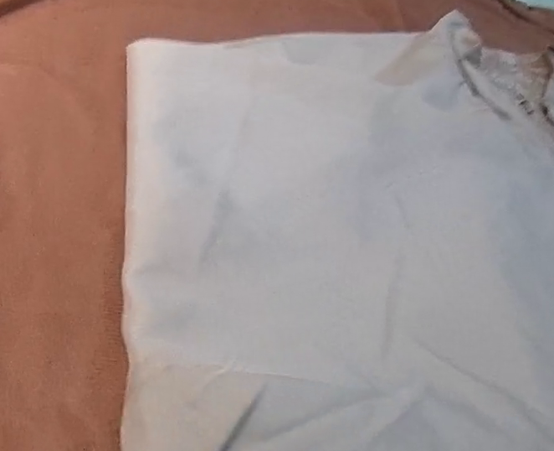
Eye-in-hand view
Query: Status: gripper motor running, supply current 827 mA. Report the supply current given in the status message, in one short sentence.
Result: The supply current is 827 mA.
Query: Tell me the distance from the viewpoint to the spot at [373, 191]. (Unit: inches)
Result: Around 10.5in
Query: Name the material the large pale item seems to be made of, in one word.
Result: Fabric
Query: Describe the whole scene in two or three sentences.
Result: A large white piece of cloth, possibly a garment, lies on a brownish-orange surface that looks like fabric. It has a fairly straight left edge, with creases toward the bottom and a bunched-up part at the top right.
Query: Can you tell if the spot @ [407, 236] is closer to the camera than the spot at [544, 49]? Return a boolean.
Result: True
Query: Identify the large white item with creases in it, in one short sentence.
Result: It is a piece of white cloth, possibly a garment.
